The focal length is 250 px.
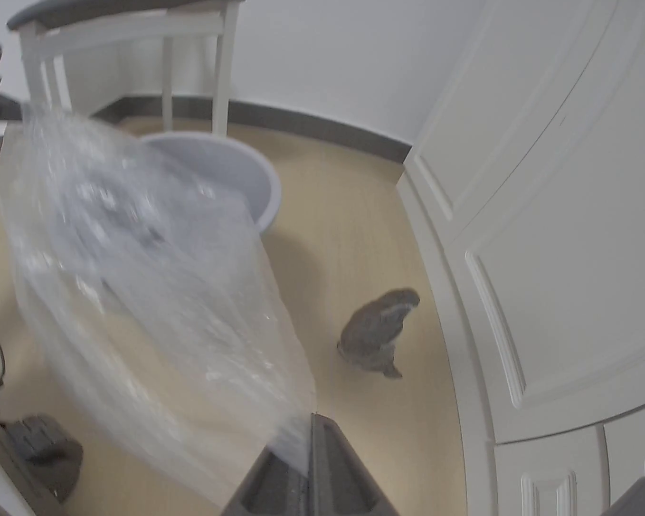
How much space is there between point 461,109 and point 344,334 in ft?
1.973

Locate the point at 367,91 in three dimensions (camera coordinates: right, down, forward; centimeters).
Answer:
(16.4, -58.9, 79.1)

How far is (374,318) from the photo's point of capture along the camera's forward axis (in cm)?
28.7

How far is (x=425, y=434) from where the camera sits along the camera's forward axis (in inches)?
13.46

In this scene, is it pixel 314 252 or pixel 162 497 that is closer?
pixel 162 497

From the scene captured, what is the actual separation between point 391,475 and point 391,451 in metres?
0.038

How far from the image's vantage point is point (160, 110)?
756 millimetres

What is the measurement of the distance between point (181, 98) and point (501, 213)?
1.033 m

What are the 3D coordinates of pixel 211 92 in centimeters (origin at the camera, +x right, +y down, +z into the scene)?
(-38.3, -60.6, 75.0)

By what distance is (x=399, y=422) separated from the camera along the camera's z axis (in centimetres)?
34.5

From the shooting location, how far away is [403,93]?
788mm

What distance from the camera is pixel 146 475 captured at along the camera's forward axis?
7.52 inches

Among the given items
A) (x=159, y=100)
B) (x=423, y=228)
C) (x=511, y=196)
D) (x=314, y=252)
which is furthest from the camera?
(x=159, y=100)

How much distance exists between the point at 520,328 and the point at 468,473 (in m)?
0.273

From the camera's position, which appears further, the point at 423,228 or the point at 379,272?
the point at 423,228

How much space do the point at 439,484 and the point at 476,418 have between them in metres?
0.131

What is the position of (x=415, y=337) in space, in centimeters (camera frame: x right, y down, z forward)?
(19.2, 15.7, 46.5)

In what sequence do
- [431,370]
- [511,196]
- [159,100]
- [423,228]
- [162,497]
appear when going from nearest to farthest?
[162,497]
[511,196]
[431,370]
[423,228]
[159,100]

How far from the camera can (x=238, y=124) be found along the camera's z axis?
851 millimetres

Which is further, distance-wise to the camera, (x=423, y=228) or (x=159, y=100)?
(x=159, y=100)

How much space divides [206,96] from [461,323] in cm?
104.1

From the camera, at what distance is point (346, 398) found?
1.143ft

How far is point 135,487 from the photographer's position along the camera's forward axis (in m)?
0.175
